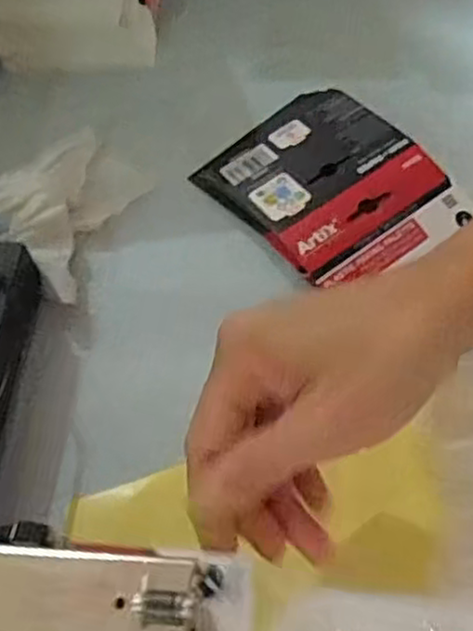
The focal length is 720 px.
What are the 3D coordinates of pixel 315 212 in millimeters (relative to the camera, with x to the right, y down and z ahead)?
(42, -56, 379)

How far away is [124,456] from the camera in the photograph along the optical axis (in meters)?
0.353

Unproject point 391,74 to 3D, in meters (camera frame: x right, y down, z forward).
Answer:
(0.104, -0.162, 0.462)

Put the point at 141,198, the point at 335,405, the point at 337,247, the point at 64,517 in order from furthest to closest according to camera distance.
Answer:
1. the point at 141,198
2. the point at 337,247
3. the point at 64,517
4. the point at 335,405

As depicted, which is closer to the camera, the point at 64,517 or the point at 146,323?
the point at 64,517

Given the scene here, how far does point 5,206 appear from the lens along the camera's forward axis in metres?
0.394

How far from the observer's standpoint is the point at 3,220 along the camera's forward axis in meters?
0.394

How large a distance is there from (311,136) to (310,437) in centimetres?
21.7

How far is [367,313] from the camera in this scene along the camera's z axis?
24.6 centimetres

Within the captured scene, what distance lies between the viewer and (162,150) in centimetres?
43.2

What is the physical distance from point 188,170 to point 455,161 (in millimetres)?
161

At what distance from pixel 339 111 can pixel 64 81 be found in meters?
0.181

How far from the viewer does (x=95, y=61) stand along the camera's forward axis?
0.453 m

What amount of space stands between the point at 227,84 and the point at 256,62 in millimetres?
26

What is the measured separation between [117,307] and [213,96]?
158 mm

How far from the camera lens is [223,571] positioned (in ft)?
0.868

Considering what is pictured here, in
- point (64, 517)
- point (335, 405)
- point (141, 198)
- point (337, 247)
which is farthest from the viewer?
point (141, 198)

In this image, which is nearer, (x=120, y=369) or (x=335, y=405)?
(x=335, y=405)

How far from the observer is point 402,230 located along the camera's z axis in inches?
15.05

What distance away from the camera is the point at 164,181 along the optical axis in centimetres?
42.2

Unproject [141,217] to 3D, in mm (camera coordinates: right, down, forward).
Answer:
(-54, -57, 411)

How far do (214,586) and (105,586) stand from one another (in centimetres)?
5.1

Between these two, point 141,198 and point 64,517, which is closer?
point 64,517
